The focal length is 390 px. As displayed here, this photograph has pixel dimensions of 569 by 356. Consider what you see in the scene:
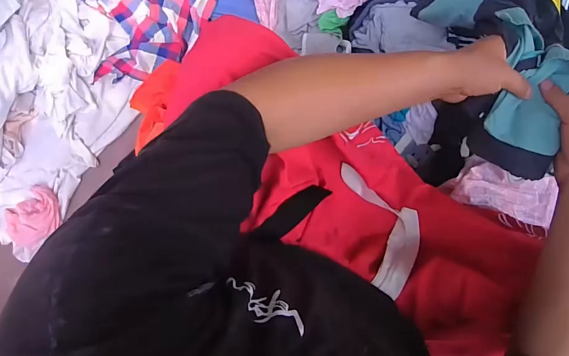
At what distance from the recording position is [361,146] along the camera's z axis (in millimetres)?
608

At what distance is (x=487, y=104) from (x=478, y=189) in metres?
0.290

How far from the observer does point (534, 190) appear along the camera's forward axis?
676mm

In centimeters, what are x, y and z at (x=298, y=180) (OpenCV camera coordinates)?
(1.7, 0.3, 48.7)

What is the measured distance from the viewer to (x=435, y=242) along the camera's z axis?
1.837ft

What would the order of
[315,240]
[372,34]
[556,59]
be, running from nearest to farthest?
1. [556,59]
2. [315,240]
3. [372,34]

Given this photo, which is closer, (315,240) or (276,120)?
(276,120)

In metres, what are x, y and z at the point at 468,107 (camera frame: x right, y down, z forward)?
(0.230, -0.074, 0.435)

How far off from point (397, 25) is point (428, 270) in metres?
0.505

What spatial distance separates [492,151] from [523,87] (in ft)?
0.273

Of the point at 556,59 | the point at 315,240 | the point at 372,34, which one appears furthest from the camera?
the point at 372,34

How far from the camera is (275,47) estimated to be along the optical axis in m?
0.447

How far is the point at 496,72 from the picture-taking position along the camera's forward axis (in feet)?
1.250

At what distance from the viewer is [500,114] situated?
15.69 inches

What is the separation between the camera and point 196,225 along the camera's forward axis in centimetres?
26.6

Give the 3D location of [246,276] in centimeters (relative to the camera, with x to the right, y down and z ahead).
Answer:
(-3.2, 8.9, 33.7)

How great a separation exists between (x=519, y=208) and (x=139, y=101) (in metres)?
0.944

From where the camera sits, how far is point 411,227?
599mm

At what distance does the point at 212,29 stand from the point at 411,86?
0.258 m

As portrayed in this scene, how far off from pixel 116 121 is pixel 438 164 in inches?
33.40

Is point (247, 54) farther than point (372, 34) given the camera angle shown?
No

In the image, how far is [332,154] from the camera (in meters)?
0.589

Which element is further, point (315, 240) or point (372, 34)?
point (372, 34)
